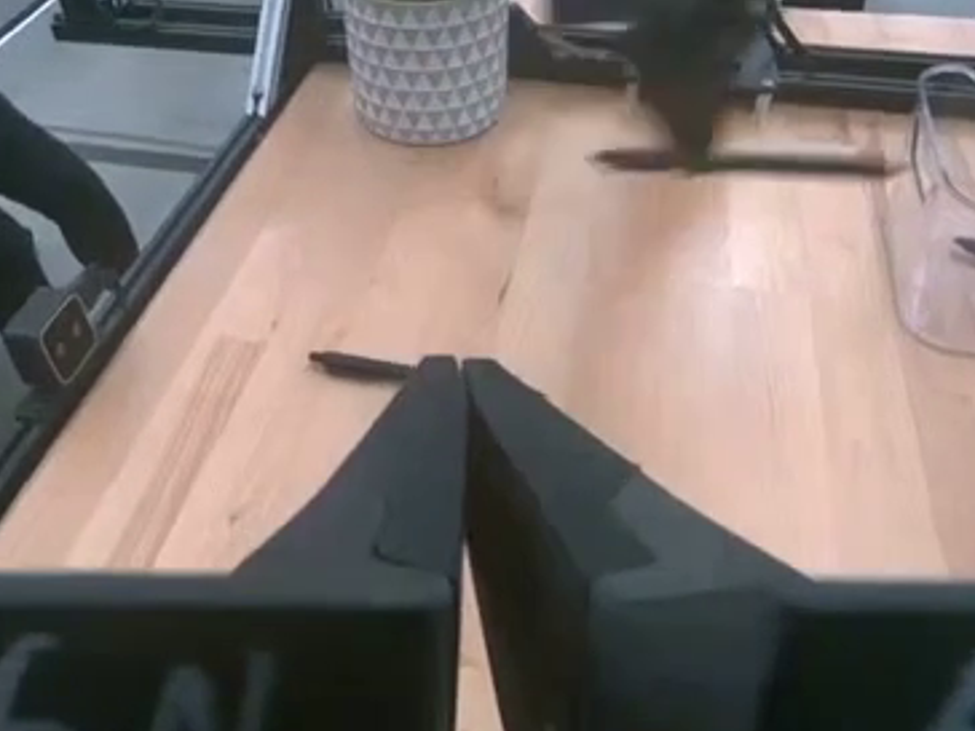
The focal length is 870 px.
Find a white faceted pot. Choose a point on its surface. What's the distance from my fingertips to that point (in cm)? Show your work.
Where the fingertips would meet: pixel (453, 425), depth ≈ 10.9 cm
White faceted pot: pixel (427, 46), depth ≈ 65.5 cm
Forward = object depth - fingertip depth = 65.5 - 10.9 = 54.6 cm
Right of the fingertips ≈ 3.3 cm
Down from the fingertips ≈ -19.3 cm
Total distance = √(forward² + right² + down²) = √(54.6² + 3.3² + (-19.3)²) = 58.0 cm
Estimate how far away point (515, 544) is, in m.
0.08
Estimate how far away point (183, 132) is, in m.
2.41
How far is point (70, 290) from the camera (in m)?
0.52
